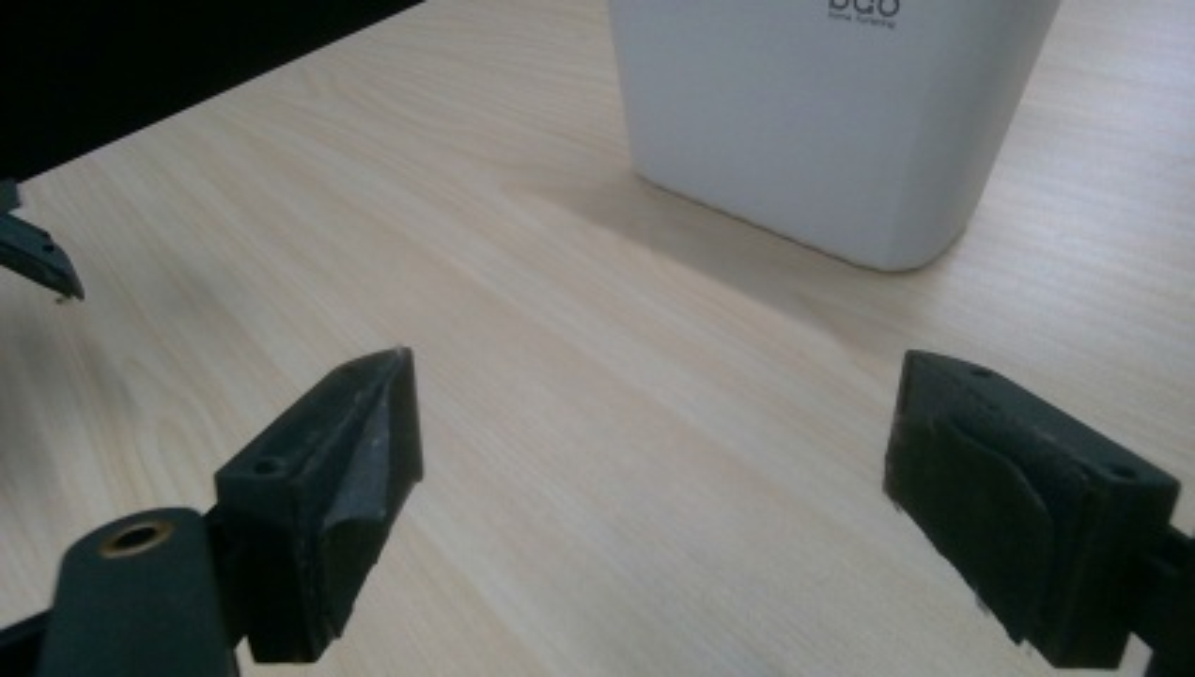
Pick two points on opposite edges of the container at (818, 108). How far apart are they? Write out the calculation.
Actual size ≈ 14.0 cm
Opposite edges: (629, 135), (1001, 135)
Size in the image = 1001 − 629 = 372 px
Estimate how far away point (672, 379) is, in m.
0.211
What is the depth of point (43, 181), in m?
0.388
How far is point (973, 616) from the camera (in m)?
0.149
